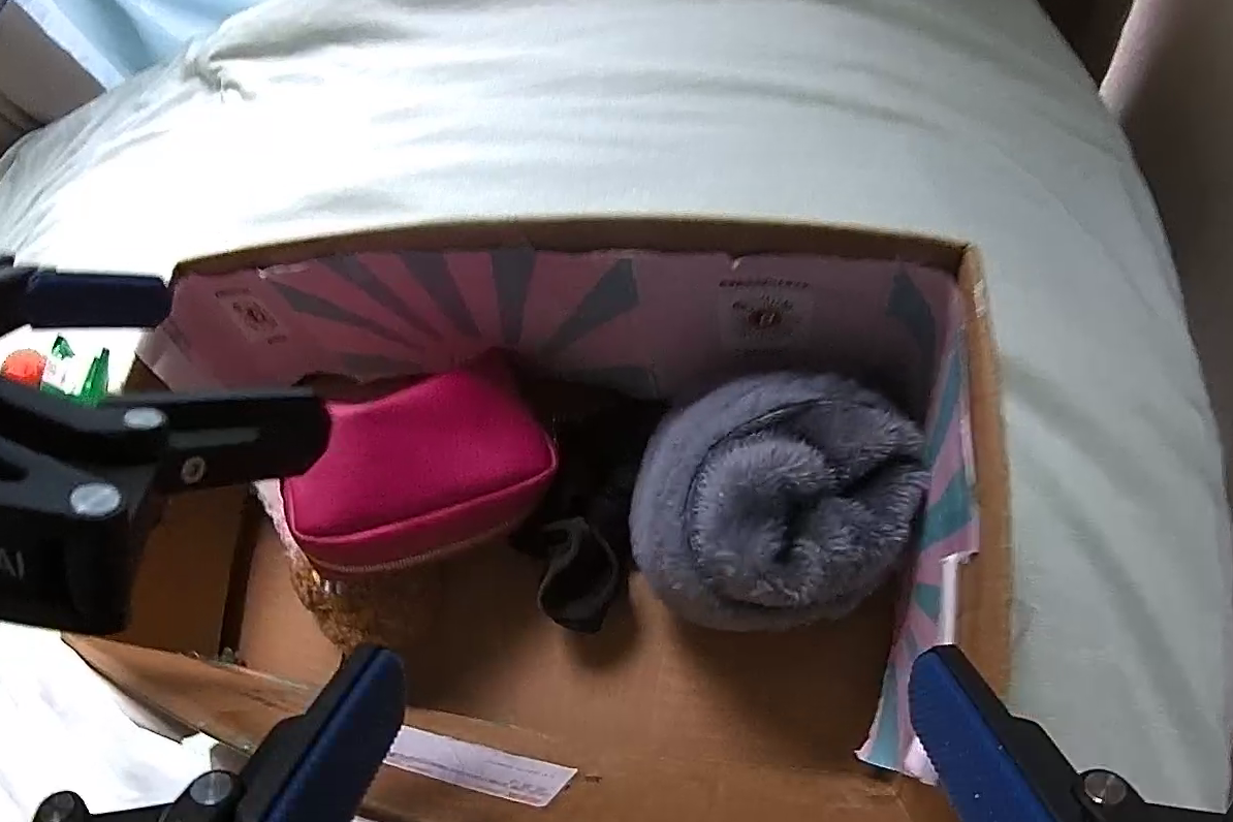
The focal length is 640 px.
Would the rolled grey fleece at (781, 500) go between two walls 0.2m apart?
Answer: Yep
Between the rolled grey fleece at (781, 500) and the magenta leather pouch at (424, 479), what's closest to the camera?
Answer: rolled grey fleece
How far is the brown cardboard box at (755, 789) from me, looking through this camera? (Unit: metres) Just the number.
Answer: 0.163
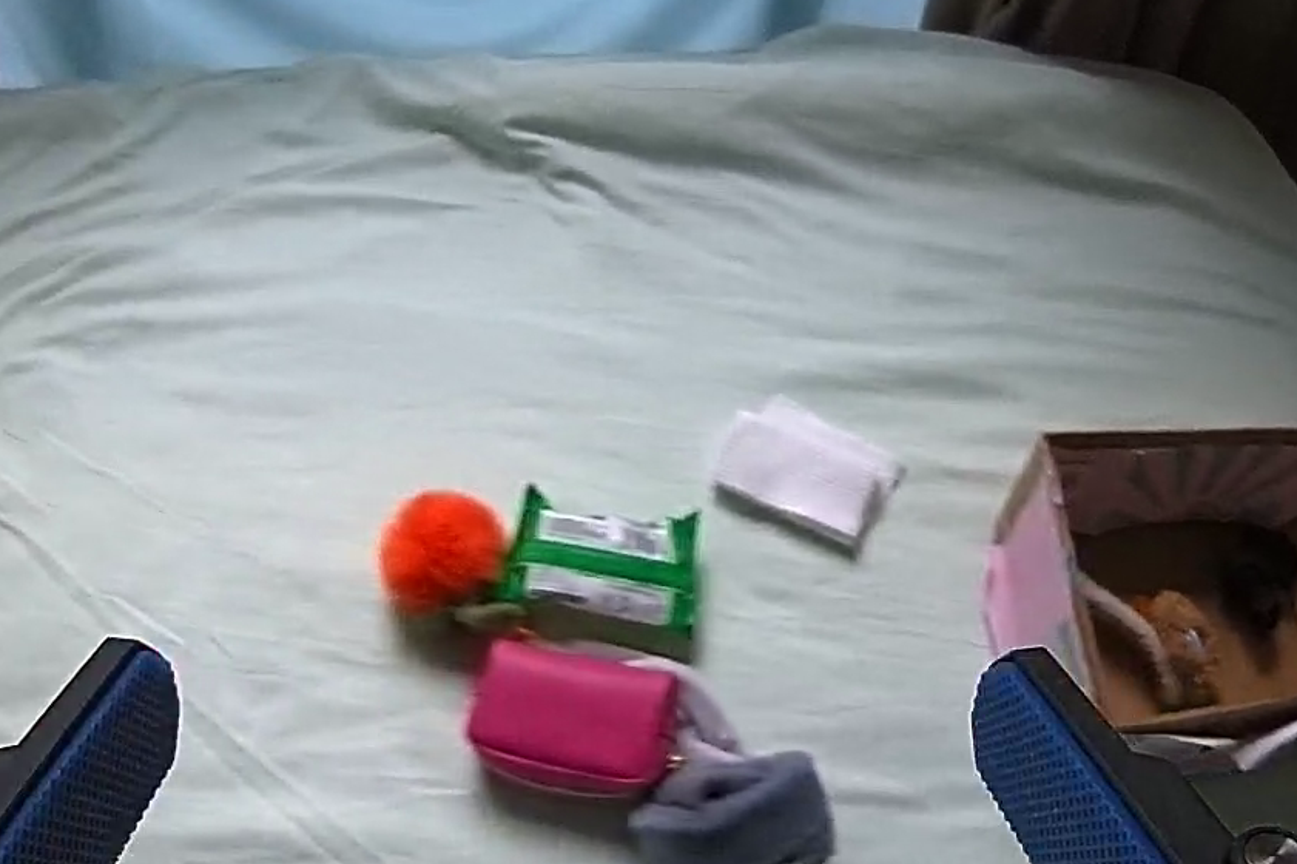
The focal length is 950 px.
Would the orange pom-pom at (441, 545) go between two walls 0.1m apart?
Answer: Yep
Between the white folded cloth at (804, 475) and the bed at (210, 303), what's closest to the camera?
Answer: white folded cloth
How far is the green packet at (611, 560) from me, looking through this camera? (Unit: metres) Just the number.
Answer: 0.498
